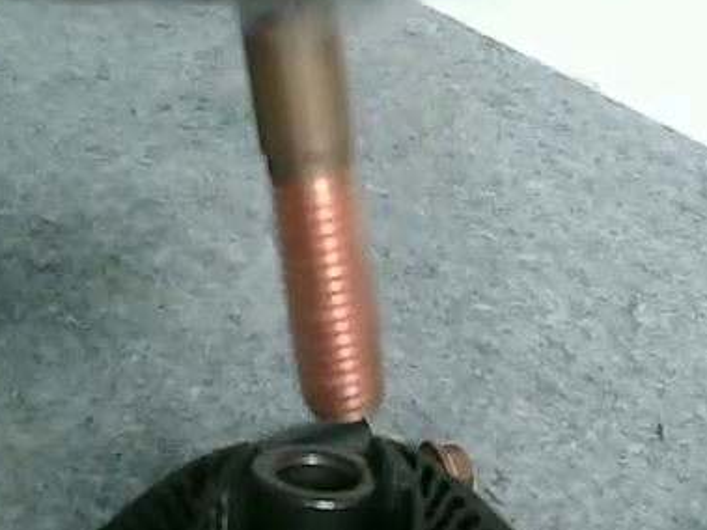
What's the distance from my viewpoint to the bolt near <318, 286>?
0.094 meters
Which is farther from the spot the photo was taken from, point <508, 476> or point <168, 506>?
point <508, 476>
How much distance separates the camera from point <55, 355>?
0.250 meters
